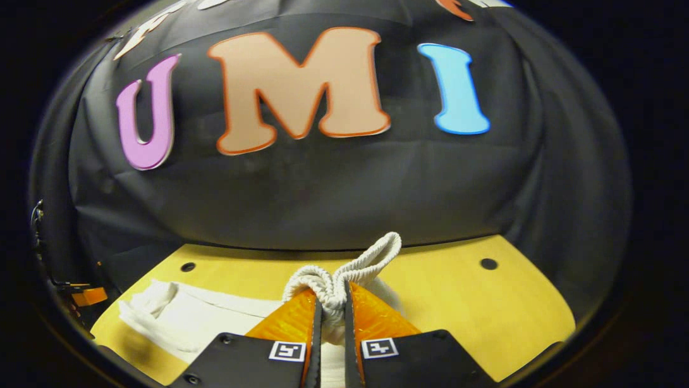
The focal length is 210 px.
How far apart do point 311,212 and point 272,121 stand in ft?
0.637

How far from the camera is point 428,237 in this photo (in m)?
0.400

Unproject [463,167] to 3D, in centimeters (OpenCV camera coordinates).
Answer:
(23.2, -6.0, 34.4)

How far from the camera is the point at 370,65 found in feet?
0.895

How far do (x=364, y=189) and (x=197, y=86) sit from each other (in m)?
0.398

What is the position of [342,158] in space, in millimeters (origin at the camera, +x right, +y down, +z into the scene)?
(-3, -66, 330)

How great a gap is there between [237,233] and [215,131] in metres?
0.239

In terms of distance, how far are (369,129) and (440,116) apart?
0.136m

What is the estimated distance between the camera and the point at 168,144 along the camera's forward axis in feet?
0.949

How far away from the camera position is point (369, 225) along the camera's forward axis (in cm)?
37.7

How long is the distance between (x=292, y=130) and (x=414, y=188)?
24.1 centimetres

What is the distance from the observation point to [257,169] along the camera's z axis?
1.079 ft

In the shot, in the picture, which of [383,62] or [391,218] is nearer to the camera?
[383,62]

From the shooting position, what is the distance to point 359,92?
0.290m

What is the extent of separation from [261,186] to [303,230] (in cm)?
12.1

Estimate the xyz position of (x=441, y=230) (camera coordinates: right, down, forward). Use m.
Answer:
(0.211, 0.088, 0.397)

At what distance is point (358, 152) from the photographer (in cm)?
32.8

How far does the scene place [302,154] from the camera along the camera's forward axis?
0.323m

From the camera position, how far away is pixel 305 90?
0.929 ft
